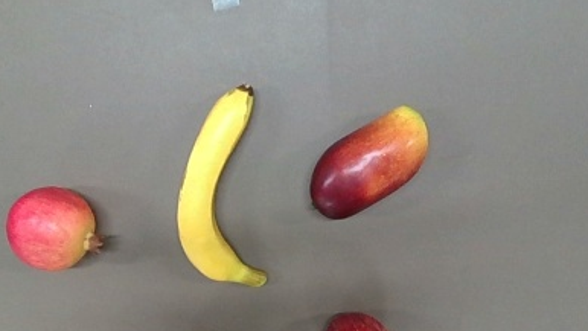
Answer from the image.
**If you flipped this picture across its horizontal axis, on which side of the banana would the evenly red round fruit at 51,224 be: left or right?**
left

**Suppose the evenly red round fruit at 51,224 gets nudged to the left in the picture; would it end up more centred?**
no

